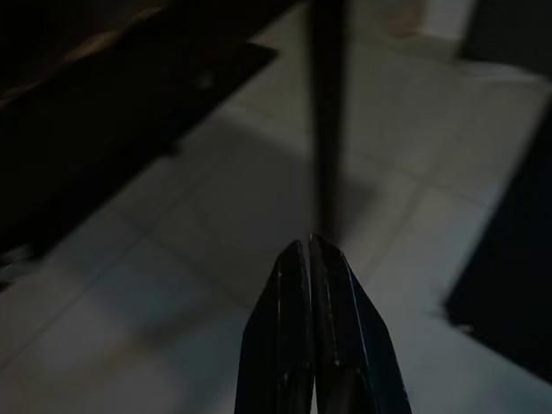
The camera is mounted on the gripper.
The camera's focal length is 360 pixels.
Could you estimate how far point (471, 224) is from the camera? A rough figure will do. Use a full sentence.
=> In this image, the depth of point (471, 224) is roughly 34 in.
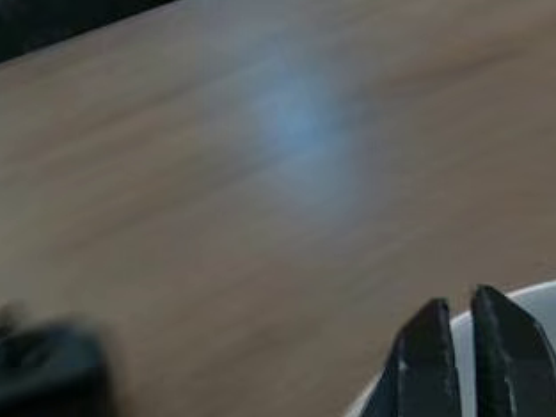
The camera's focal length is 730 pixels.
Could you estimate how far point (398, 267) is from the camera? A rough figure will do. Use a full sentence.
=> In this image, the depth of point (398, 267) is roughly 10 in.
